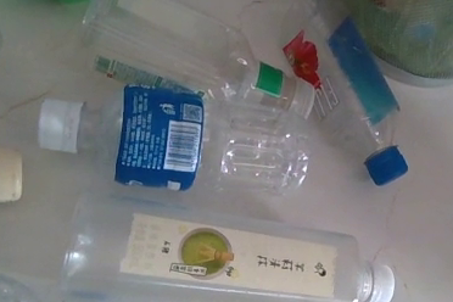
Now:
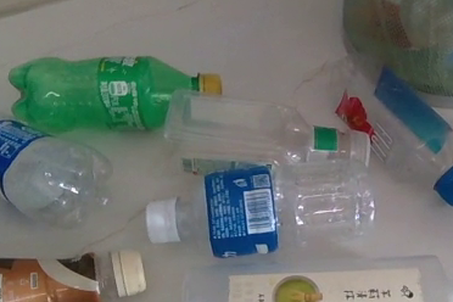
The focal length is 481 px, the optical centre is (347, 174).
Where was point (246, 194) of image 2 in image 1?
[172, 124]
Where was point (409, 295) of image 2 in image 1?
[322, 273]
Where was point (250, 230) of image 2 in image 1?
[166, 165]
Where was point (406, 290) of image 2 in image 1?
[320, 267]
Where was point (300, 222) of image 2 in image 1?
[225, 169]
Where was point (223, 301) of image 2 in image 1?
[121, 241]
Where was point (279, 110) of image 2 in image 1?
[227, 32]
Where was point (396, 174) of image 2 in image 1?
[328, 135]
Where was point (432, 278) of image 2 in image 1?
[348, 260]
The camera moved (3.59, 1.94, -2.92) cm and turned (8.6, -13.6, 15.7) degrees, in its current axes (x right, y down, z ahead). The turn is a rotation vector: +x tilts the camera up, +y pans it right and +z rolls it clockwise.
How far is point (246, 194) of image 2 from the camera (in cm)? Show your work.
Match in image 1: (172, 124)
Lens distortion: small
Without the rotation = (172, 124) rotated by (-8.6, 13.6, -15.7) degrees = (295, 228)
Disparity in x = 295 − 246 = 49 px
Pixels from centre = 295 − 347 = -52 px
Depth = (focal length × move right − pixels from centre × move ahead) ÷ disparity = (481 × 3.59 − (-52) × (-2.92)) ÷ 49 = (1726.79 − 151.84) ÷ 49 = 1574.95 ÷ 49 = 32.1 cm
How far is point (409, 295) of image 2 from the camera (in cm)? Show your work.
Match in image 1: (322, 273)
Lens distortion: small
Without the rotation = (322, 273) rotated by (-8.6, 13.6, -15.7) degrees = (478, 341)
Disparity in x = 478 − 409 = 69 px
Pixels from centre = 478 − 347 = 131 px
Depth = (focal length × move right − pixels from centre × move ahead) ÷ disparity = (481 × 3.59 − 131 × (-2.92)) ÷ 69 = (1726.79 − (-382.52)) ÷ 69 = 2109.31 ÷ 69 = 30.6 cm
